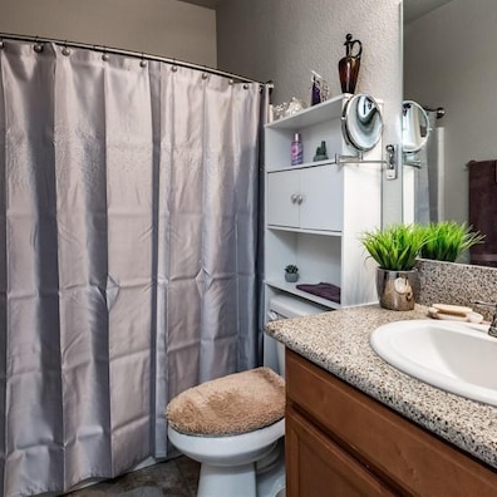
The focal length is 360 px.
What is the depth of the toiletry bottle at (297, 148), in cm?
177.0
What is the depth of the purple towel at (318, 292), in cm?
156.4
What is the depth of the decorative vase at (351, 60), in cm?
142.2
